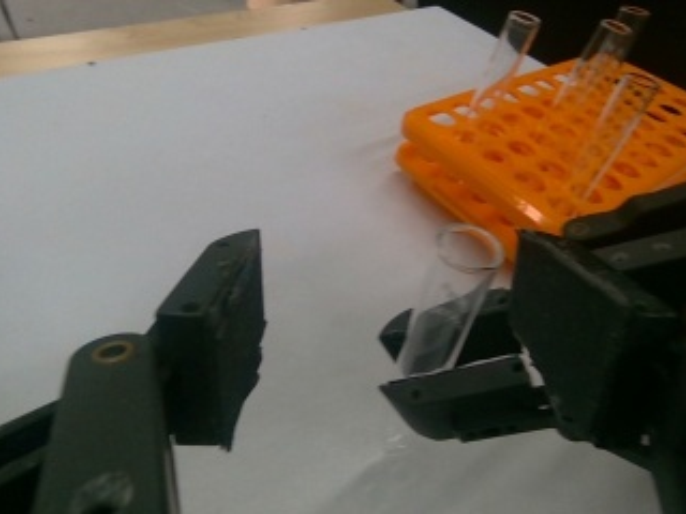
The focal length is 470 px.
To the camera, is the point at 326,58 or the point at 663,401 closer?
the point at 663,401

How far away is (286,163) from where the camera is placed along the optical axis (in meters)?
0.307

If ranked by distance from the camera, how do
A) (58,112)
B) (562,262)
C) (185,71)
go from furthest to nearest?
1. (185,71)
2. (58,112)
3. (562,262)

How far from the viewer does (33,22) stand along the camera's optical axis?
1772mm

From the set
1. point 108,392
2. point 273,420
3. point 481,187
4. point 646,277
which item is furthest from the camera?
point 481,187

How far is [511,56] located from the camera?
240 mm

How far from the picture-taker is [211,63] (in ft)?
1.252

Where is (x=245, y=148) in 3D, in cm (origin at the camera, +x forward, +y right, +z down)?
(31.1, -6.5, -7.3)

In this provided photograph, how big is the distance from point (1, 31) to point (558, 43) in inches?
55.91

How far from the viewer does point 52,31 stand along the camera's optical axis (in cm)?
174.8

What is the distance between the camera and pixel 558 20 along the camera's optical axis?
38.84 inches

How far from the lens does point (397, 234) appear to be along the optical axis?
0.278 meters

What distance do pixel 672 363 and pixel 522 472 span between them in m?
0.149

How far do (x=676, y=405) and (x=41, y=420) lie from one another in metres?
0.089

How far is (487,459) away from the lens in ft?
0.637

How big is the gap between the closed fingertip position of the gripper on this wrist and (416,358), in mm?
38

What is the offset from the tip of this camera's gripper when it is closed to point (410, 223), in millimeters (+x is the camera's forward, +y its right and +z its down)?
(172, 32, -28)

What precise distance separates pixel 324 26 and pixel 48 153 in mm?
297

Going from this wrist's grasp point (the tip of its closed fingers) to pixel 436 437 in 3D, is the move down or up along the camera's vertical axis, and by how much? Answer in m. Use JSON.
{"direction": "down", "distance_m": 0.042}

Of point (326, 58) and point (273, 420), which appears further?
point (326, 58)

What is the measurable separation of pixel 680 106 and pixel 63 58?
49.2cm

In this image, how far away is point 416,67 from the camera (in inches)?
16.94

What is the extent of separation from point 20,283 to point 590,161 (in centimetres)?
28.3

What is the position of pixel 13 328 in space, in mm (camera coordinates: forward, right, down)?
(201, -144, 31)

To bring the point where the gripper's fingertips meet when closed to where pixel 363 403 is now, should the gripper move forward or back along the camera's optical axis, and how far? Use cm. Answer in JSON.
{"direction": "forward", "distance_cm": 8.9}

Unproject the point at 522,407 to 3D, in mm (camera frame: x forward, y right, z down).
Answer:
(117, 45, 38)

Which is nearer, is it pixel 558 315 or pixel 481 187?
pixel 558 315
